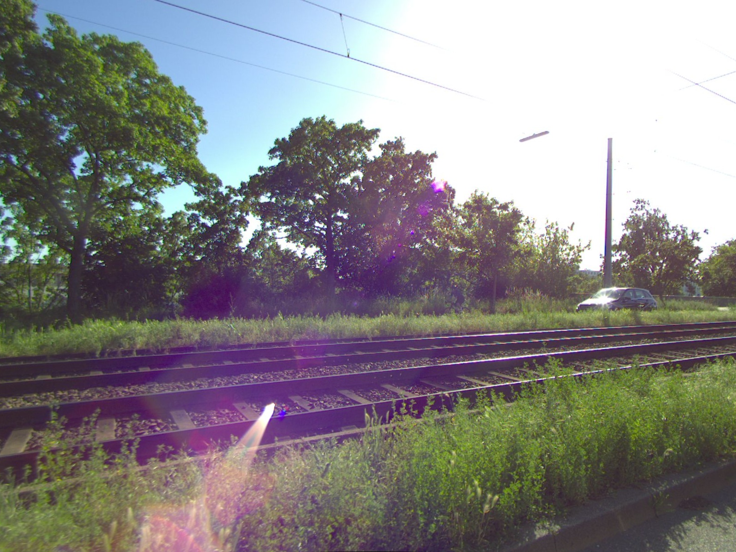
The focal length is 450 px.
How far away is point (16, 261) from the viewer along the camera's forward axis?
1023 inches

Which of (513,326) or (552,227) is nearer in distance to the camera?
(513,326)

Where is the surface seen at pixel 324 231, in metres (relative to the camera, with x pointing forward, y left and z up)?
(25.79, 2.50, 2.43)

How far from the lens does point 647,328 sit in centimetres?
1523

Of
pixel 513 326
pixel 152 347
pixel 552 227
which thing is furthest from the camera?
pixel 552 227

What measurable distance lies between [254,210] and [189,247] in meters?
4.74

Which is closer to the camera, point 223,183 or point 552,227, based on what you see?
point 223,183

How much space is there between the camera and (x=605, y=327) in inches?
567

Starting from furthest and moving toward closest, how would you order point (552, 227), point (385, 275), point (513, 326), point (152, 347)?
point (552, 227) > point (385, 275) > point (513, 326) > point (152, 347)

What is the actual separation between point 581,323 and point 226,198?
1909 centimetres

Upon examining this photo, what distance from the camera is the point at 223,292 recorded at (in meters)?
16.9

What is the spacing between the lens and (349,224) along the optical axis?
27.9 m

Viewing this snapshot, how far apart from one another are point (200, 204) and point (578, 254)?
100 feet

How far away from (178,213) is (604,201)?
88.9 ft

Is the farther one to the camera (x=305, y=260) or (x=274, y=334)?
(x=305, y=260)

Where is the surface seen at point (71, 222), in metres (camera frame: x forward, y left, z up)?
(20.78, 13.49, 2.34)

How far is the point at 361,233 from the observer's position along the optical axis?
28606 mm

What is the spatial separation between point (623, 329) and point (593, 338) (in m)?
4.02

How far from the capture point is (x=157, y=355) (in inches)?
309

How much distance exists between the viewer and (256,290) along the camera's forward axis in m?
23.9

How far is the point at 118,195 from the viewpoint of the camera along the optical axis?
19530 mm

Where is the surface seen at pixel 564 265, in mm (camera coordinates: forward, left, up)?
(38356, -16710, 868)

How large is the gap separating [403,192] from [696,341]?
71.4 feet
